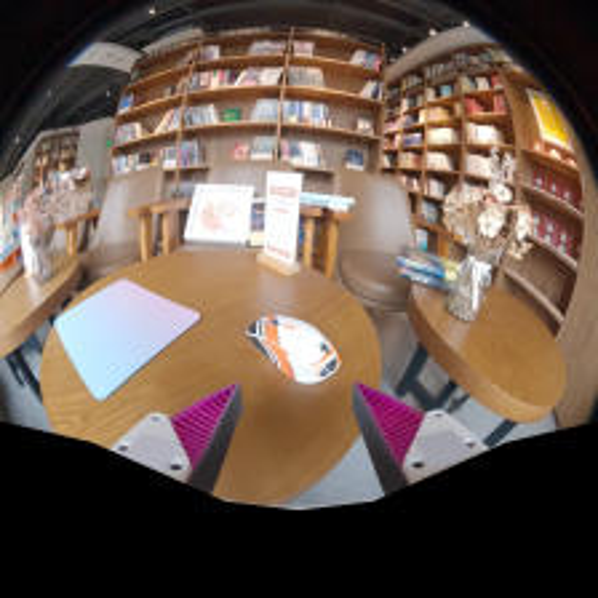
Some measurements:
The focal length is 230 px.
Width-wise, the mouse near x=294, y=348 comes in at 6.3 cm.
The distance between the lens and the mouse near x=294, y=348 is 25.6 cm.
